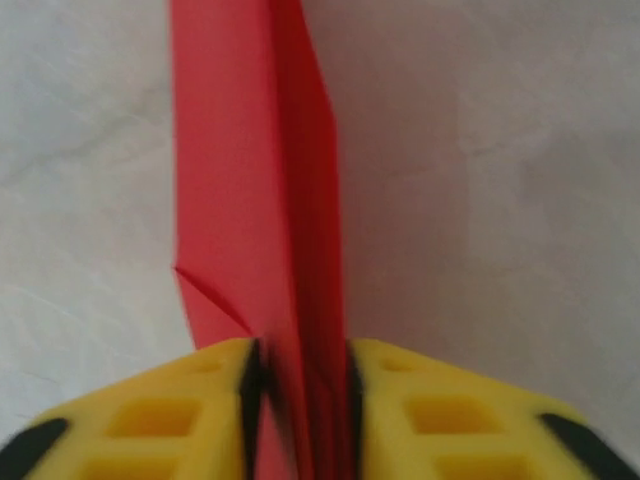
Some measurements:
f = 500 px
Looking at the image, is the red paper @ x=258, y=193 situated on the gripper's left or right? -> left
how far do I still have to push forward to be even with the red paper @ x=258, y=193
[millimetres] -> 41 millimetres
